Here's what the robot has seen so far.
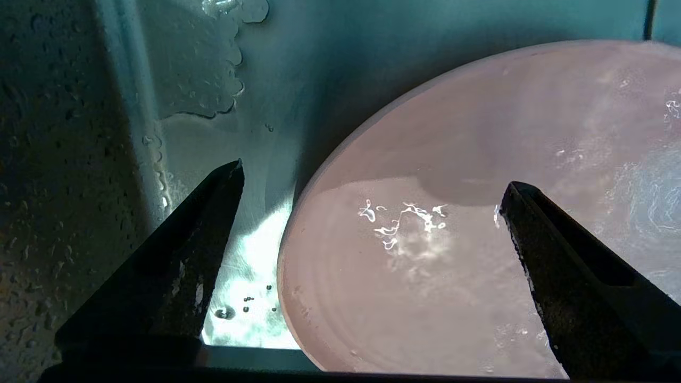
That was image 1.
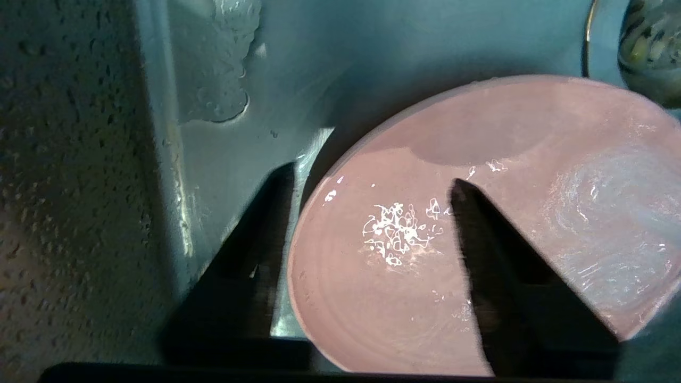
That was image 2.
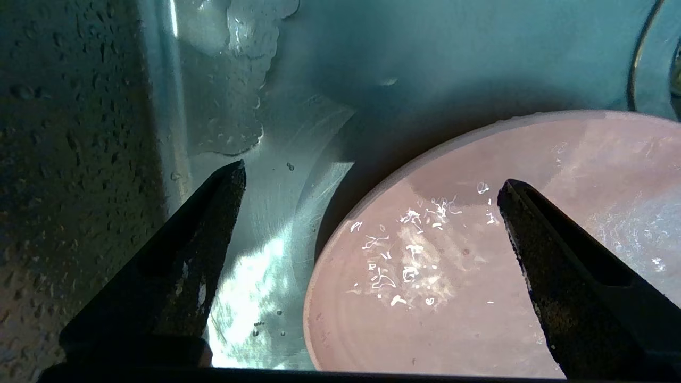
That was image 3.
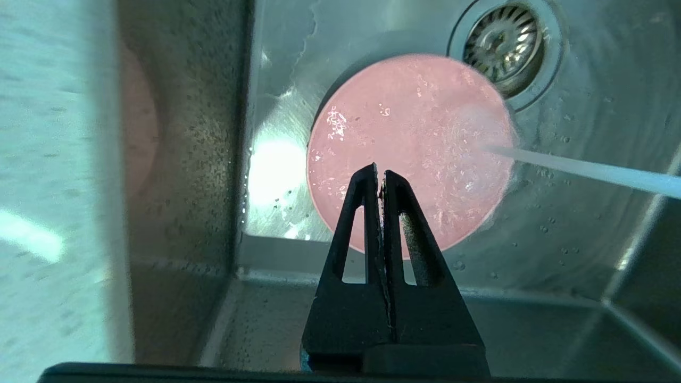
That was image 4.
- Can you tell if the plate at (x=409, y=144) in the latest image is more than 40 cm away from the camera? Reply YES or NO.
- NO
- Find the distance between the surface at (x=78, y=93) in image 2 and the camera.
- ~10.9 cm
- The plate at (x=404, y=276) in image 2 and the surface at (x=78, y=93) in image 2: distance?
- ~15.2 cm
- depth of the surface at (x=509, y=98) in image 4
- ~34.8 cm
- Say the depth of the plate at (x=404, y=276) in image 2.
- ~17.6 cm
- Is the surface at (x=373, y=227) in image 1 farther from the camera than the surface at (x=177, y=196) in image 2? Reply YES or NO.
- NO
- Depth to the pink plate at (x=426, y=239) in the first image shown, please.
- ~14.6 cm
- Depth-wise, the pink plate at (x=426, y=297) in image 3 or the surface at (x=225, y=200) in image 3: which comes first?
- the surface at (x=225, y=200) in image 3
